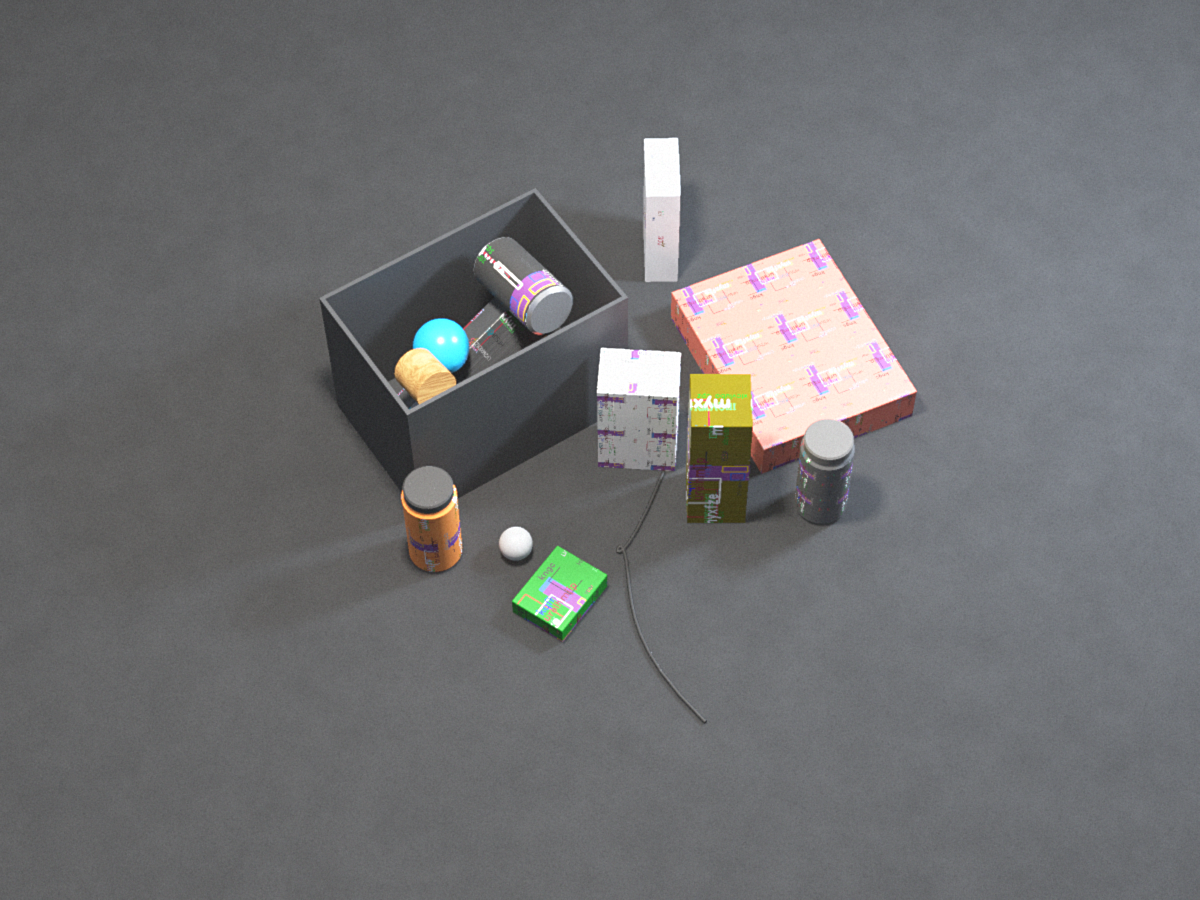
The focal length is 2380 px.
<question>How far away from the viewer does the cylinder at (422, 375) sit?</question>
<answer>Approx. 9.0 ft</answer>
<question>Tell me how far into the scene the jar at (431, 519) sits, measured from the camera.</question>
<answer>Approx. 8.9 ft</answer>
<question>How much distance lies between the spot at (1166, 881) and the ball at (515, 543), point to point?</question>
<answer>Approx. 2.7 ft</answer>
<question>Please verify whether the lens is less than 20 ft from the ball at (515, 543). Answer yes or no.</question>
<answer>Yes</answer>
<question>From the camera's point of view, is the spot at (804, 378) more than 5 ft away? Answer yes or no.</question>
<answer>Yes</answer>
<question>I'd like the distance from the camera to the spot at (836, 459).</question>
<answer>Approx. 9.0 ft</answer>
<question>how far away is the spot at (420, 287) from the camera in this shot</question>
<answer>Approx. 9.4 ft</answer>
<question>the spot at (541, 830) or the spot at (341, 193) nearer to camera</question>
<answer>The spot at (541, 830)</answer>
